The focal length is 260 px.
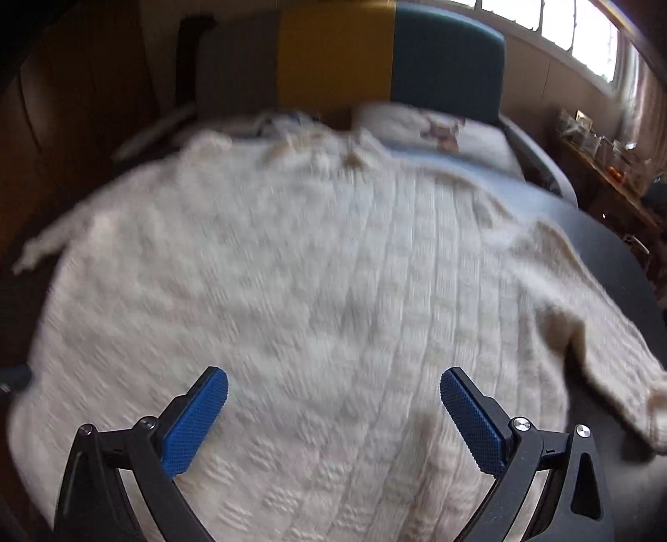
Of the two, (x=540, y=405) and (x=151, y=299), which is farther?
(x=151, y=299)

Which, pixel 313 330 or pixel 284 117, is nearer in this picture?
pixel 313 330

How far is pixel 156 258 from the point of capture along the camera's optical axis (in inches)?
6.76

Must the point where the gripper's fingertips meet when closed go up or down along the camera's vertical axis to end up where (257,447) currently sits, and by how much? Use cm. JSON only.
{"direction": "down", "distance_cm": 3.8}

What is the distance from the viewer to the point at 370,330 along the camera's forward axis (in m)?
0.140

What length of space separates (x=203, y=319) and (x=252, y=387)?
5.6cm

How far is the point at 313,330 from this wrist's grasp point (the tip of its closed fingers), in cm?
2.1

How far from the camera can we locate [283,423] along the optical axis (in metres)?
0.109

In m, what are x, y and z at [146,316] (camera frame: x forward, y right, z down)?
(0.142, -0.129, 0.018)

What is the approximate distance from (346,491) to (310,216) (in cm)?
18.1

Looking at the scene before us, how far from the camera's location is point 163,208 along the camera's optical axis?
0.202m

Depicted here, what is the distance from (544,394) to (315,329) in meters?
0.154

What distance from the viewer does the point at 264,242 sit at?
0.174 m

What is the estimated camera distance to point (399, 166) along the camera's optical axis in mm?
251

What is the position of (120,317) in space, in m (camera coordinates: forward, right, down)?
(0.139, -0.157, 0.020)

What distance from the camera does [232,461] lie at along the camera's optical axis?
9.5 centimetres

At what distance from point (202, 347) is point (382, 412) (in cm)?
10.5

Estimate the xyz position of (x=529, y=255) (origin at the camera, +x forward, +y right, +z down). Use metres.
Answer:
(0.190, 0.184, -0.032)

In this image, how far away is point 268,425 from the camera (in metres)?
0.108

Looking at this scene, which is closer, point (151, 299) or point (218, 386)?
point (218, 386)

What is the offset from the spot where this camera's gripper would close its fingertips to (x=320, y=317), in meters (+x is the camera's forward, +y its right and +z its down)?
(0.012, -0.009, -0.022)

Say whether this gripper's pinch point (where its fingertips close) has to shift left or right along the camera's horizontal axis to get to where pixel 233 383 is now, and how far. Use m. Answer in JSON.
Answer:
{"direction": "left", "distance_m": 0.053}

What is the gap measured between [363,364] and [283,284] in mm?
66

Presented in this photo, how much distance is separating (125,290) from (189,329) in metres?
0.080

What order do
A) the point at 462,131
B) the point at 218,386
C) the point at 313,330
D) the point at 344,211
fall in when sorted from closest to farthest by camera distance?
the point at 218,386 → the point at 313,330 → the point at 344,211 → the point at 462,131

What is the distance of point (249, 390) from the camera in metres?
0.118

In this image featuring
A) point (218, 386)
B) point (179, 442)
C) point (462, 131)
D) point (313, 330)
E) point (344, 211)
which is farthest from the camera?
point (462, 131)
